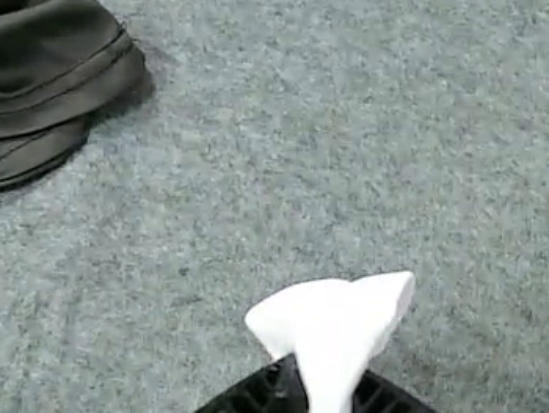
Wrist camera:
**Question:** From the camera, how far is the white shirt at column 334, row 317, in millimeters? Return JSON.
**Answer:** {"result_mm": 142}

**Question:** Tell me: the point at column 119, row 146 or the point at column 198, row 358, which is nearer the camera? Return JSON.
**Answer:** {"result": "point at column 198, row 358"}

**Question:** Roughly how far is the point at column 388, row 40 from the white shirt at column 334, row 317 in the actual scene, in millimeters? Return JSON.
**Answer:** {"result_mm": 263}

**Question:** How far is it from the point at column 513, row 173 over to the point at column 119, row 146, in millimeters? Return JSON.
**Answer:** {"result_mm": 187}

